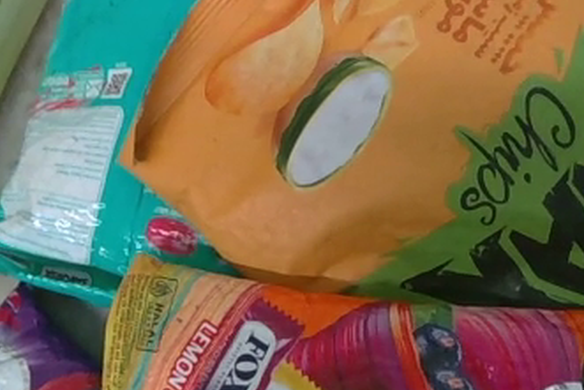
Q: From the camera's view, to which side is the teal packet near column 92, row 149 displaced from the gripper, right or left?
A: Left
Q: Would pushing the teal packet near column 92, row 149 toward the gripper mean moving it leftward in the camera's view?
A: No
